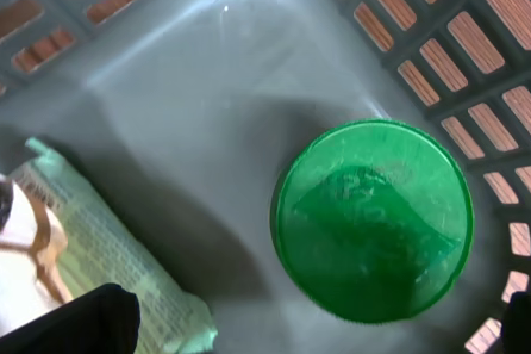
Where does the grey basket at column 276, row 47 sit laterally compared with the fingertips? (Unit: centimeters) left by 2.1cm
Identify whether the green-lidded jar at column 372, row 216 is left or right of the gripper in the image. right
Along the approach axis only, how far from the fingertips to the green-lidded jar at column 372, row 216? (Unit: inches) about 1.4in
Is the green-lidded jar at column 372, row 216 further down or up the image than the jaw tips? up
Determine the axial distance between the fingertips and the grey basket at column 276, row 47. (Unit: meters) about 0.144m
